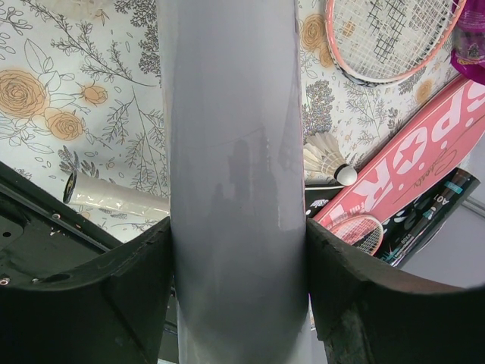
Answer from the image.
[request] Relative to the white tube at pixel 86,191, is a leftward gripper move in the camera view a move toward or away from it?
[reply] toward
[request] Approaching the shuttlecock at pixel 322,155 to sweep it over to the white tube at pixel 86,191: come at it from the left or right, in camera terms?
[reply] right
